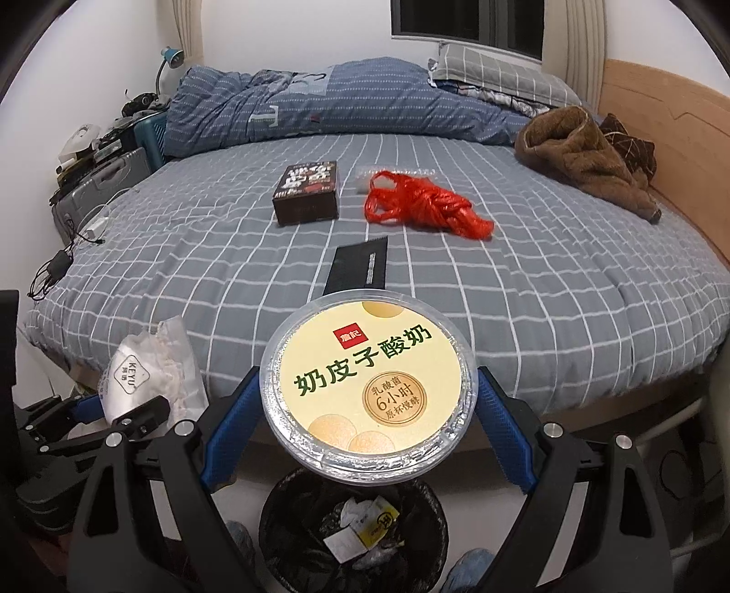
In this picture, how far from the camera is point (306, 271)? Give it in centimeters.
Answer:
about 30.1 centimeters
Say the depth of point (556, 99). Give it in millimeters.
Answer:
about 716 millimeters
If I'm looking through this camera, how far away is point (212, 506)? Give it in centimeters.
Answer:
about 4.4 centimeters
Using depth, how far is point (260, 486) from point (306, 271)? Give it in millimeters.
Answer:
about 592 millimeters
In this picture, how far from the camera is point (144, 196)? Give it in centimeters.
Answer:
about 59.6 centimeters
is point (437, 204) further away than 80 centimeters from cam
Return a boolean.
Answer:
false
